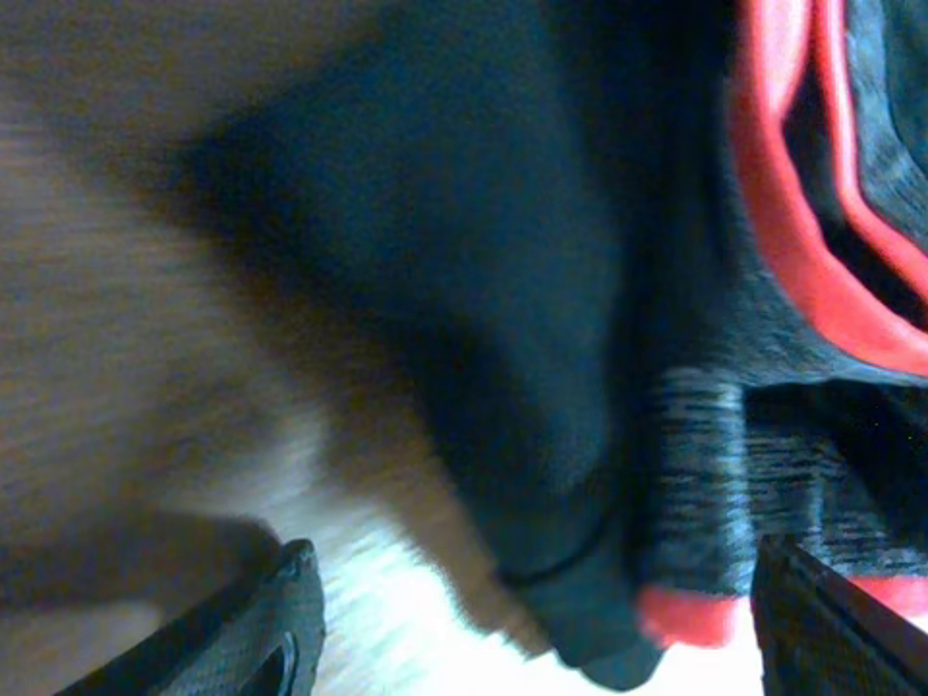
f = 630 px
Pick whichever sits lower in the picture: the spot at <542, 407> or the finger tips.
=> The finger tips.
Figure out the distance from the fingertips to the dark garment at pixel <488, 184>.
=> Approx. 59 mm.
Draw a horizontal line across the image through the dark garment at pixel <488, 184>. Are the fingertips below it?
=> Yes.
